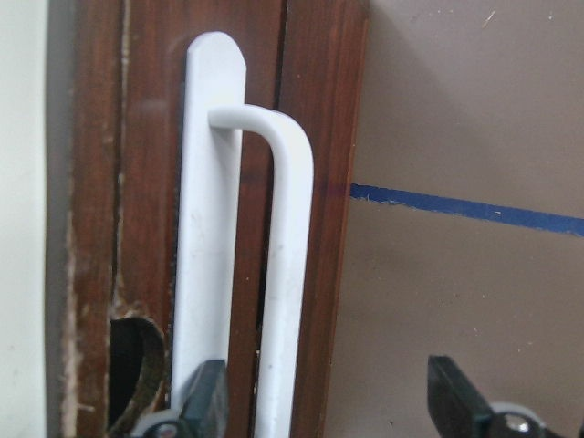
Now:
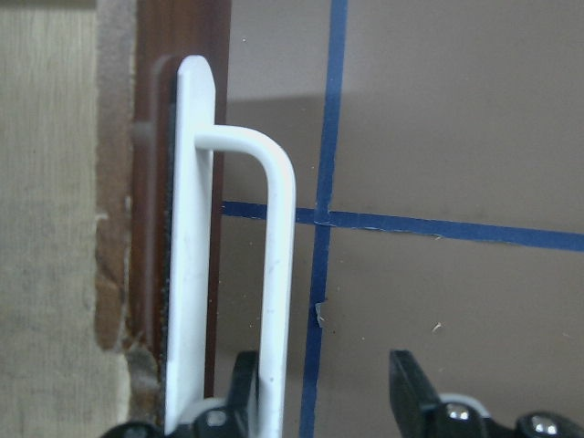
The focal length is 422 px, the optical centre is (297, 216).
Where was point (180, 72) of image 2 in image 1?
moved
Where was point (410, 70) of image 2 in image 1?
out of view
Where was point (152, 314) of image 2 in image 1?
moved
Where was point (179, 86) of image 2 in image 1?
moved
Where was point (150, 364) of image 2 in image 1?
moved
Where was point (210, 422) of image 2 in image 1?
on the gripper
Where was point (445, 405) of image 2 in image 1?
on the gripper
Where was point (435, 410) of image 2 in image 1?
on the gripper
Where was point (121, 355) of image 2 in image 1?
moved
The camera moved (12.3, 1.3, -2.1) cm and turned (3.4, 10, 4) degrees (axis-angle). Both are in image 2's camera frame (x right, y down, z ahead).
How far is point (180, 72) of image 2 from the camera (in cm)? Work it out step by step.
In image 1: it moved, so can't triangulate
Depth ≈ 14.2 cm
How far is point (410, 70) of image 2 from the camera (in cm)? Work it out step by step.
In image 1: out of view, so can't triangulate
Depth ≈ 24.5 cm
